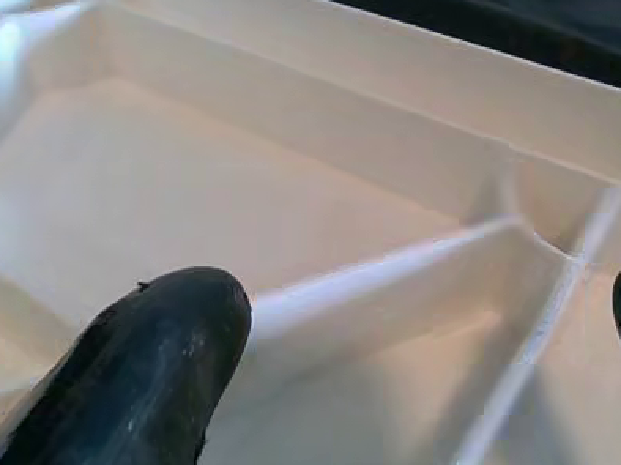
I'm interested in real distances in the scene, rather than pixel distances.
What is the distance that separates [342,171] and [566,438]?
0.104 metres

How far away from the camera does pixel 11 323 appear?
153 millimetres

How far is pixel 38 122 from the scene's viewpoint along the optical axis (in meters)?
0.217

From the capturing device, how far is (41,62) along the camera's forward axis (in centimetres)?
23.0

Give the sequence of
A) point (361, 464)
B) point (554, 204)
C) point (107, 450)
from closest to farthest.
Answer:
point (107, 450) < point (361, 464) < point (554, 204)

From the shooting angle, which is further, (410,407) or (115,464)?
(410,407)

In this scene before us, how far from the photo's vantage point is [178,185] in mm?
193

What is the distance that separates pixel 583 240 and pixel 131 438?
114mm

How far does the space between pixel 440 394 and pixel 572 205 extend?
6.3cm

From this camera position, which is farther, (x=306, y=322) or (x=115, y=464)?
(x=306, y=322)

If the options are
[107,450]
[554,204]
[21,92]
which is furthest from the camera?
[21,92]

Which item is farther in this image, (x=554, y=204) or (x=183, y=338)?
(x=554, y=204)

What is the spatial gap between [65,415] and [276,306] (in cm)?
6.6

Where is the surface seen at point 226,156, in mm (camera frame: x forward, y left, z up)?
(204, 26, 24)

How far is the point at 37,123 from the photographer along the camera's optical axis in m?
0.216

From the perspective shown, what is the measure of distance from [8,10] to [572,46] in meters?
0.235

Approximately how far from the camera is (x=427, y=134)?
179 millimetres

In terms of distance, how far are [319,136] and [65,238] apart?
78mm

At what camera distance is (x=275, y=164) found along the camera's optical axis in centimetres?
20.1

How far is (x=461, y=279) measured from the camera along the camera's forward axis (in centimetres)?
14.3

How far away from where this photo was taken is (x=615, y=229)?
14.9 centimetres

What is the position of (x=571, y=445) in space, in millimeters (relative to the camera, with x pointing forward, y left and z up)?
(119, -51, -41)

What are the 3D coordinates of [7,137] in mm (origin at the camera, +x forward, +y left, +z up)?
(210, 94, 30)
